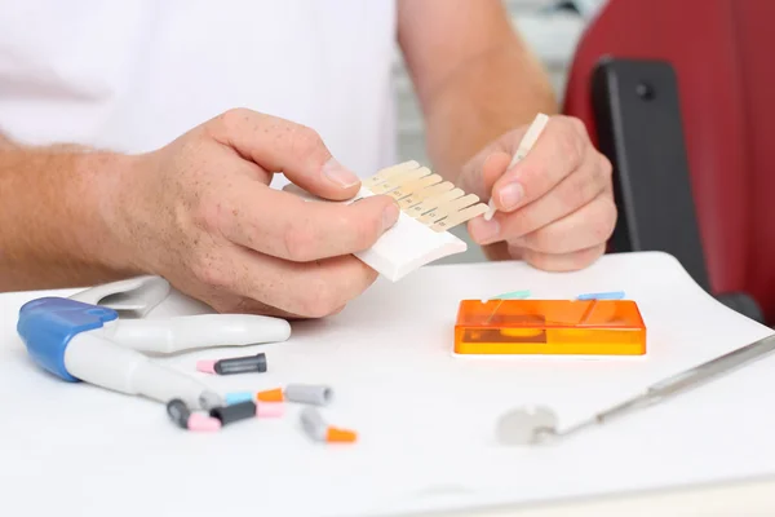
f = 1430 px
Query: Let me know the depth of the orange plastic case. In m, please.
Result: 0.634 metres
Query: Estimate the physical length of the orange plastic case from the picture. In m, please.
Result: 0.085 metres
